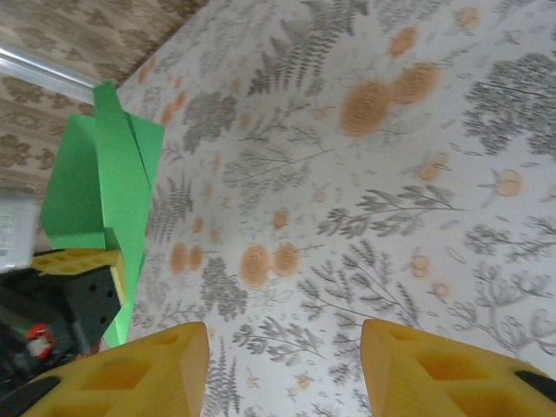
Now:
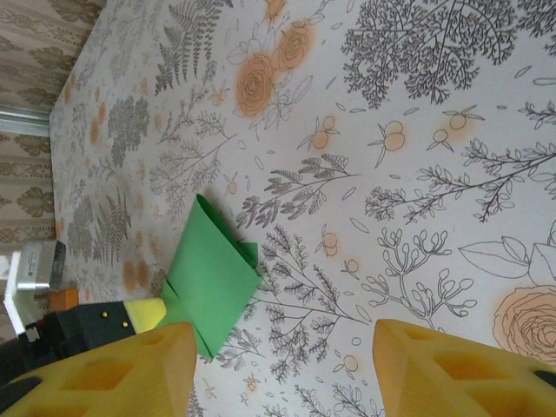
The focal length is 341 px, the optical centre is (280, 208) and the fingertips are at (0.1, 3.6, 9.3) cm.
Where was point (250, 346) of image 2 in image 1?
[309, 346]
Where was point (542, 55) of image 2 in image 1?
out of view
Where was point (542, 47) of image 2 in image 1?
out of view
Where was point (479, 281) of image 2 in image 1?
out of view
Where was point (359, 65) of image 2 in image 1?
[482, 115]
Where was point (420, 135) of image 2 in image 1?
[537, 187]
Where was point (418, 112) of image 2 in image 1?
[538, 167]
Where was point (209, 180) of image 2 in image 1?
[295, 185]
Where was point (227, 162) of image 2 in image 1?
[318, 172]
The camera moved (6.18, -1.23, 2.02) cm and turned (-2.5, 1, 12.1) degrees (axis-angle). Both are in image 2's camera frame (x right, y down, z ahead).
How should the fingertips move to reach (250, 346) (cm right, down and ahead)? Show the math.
Same point in image 1: (309, 346)
Lens distortion: small
Without the rotation = (309, 346) rotated by (2.5, -1, -12.1) degrees = (329, 321)
Disparity in x = 329 - 250 = 79 px
Pixels from centre = 329 - 280 = 49 px
Depth = (focal length × move right - pixels from centre × move ahead) / disparity = (341 × 6.18 - 49 × 2.02) / 79 = (2107.38 - 98.98) / 79 = 2008.4 / 79 = 25.4 cm
Right of the camera = (x - centre x) × depth / focal length = (250 - 280) × 25.4 / 341 = -2.2 cm
Down from the camera = (y - centre y) × depth / focal length = (346 - 208) × 25.4 / 341 = 10.3 cm
From the fingertips = (right, down, depth) - fingertips = (-2.2, 10.3, 25.4) - (0.1, 3.6, 9.3) = (-2.3, 6.7, 16.1) cm
Between the fingers? no
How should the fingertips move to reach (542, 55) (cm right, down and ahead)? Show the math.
Same point in image 1: out of view, so can't triangulate
Estimated depth ≈ 12.8 cm
Right of the camera ≈ 10.0 cm
Down from the camera ≈ -5.8 cm
From the fingertips = (right, down, depth) - fingertips = (10.0, -5.8, 12.8) - (0.1, 3.6, 9.3) = (9.9, -9.4, 3.5) cm
Between the fingers? no
